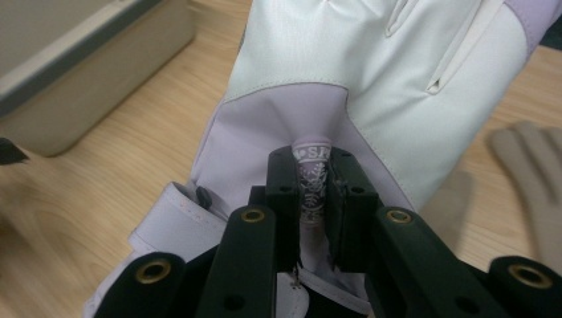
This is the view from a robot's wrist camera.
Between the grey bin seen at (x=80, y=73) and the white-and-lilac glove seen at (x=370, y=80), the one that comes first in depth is the white-and-lilac glove.
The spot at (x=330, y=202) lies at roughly 8.8 centimetres from the camera.
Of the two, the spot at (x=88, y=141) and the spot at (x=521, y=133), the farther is the spot at (x=88, y=141).
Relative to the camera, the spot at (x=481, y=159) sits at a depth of 27.9 centimetres.
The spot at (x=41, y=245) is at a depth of 26.7 centimetres.
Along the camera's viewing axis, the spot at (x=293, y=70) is 9.9 centimetres out.
